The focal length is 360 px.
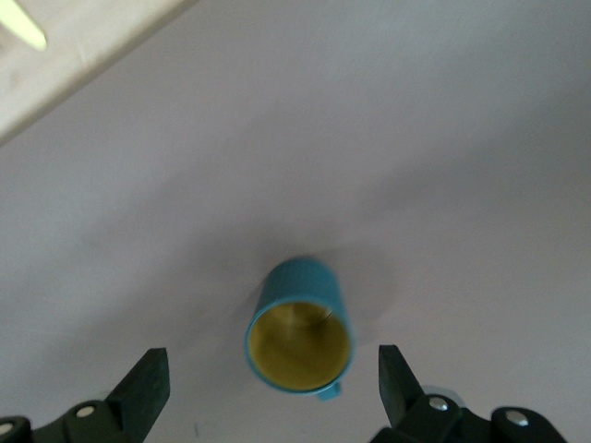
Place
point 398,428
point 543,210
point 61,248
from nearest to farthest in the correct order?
point 398,428, point 543,210, point 61,248

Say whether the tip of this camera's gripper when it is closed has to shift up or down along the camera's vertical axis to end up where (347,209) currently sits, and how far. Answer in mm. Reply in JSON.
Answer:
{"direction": "up", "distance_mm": 73}

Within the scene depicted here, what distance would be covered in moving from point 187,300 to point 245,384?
0.354 ft

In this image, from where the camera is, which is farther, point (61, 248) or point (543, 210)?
point (61, 248)

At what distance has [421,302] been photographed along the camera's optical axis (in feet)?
1.13

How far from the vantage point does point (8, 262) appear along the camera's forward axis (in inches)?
14.17

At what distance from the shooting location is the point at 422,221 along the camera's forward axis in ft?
1.07

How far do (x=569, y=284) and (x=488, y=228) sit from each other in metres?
0.10

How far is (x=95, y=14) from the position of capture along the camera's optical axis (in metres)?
0.29

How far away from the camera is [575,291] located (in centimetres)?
33.2

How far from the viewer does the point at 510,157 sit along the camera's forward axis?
31.0cm

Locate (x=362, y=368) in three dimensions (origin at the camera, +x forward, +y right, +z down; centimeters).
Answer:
(36.2, 6.6, 14.8)

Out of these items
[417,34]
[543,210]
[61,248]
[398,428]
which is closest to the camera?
[398,428]

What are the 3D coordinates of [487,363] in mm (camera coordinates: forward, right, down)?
(353, 189, 140)

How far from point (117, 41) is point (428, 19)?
0.26 metres

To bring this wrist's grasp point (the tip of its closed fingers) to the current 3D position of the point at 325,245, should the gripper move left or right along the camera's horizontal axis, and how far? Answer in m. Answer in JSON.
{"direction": "right", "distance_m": 0.037}

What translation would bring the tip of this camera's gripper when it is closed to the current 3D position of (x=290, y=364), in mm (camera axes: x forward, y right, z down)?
(126, 5, 55)

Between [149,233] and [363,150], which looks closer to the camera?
[363,150]

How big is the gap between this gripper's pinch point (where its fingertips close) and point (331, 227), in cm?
18.4

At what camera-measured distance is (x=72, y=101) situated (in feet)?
1.04

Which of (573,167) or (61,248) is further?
(61,248)

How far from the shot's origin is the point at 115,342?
14.60 inches

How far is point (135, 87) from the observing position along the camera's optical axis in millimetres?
314

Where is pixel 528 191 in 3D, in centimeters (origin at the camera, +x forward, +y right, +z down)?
(31.5, 20.5, -2.8)

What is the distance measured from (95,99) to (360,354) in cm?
34.8

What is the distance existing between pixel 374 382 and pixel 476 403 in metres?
0.11

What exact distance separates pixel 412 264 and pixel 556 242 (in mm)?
131
